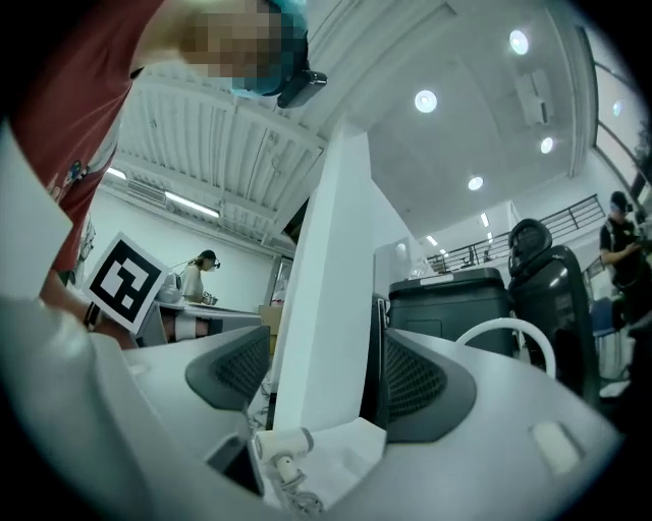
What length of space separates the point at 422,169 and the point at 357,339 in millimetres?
6083

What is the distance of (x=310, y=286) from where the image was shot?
1.791 feet

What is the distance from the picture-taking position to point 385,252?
2.023 meters

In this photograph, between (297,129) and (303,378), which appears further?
(297,129)

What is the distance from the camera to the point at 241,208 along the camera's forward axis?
2.573 m

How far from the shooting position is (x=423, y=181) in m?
4.880

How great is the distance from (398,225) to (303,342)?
3.076 metres

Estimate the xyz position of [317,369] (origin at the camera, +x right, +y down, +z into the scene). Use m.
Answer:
(-0.027, 0.338, 0.394)

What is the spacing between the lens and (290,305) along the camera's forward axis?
1372 mm

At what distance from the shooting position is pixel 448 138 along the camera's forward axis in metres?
3.269

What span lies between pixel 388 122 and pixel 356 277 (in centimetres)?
503.3

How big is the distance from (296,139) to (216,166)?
156.1 cm

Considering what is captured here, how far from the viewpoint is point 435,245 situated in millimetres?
5639

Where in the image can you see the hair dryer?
(280, 447)

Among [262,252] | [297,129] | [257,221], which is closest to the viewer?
[297,129]

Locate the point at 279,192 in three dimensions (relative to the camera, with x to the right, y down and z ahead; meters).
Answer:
(-0.777, -1.041, 2.417)

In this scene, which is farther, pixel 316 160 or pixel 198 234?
pixel 198 234

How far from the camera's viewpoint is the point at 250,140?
1.595m
